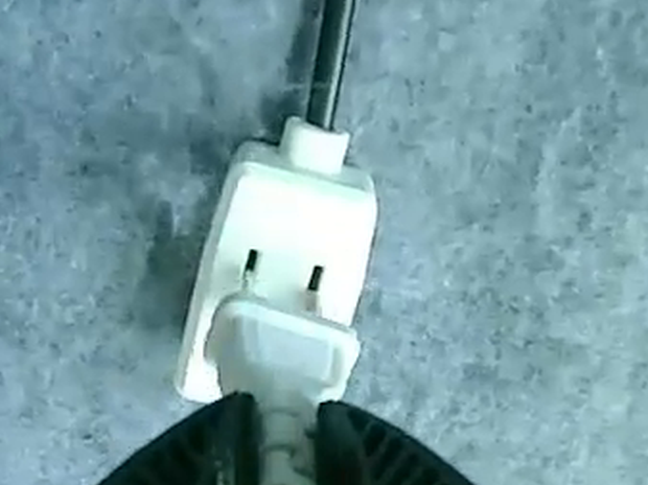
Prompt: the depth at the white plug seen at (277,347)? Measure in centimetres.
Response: 13.6 centimetres

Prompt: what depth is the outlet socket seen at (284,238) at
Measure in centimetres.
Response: 15.5 centimetres

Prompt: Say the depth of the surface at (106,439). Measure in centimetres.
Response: 19.1 centimetres

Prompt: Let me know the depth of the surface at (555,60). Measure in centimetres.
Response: 15.9 centimetres

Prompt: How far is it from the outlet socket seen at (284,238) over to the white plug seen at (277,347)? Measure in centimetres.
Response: 2.6 centimetres

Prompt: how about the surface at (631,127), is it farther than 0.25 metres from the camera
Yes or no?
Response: no

